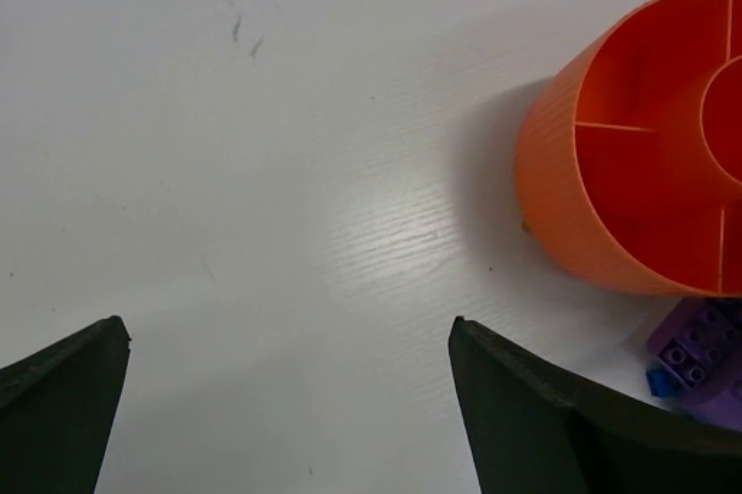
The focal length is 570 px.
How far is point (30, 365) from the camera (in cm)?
10.9
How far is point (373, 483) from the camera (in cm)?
33.6
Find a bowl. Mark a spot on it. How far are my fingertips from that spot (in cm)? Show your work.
Where the fingertips would meet: pixel (286, 333), depth ~ 14.9 cm
Bowl: pixel (652, 162), depth ~ 27.6 cm
Forward = object depth - fingertip depth = 27.6 - 14.9 = 12.7 cm
Right of the fingertips ~ 17.5 cm
Down from the fingertips ~ -6.8 cm
Straight-line distance = sqrt(forward**2 + right**2 + down**2) = sqrt(12.7**2 + 17.5**2 + (-6.8)**2) = 22.7 cm
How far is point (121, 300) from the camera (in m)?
0.34
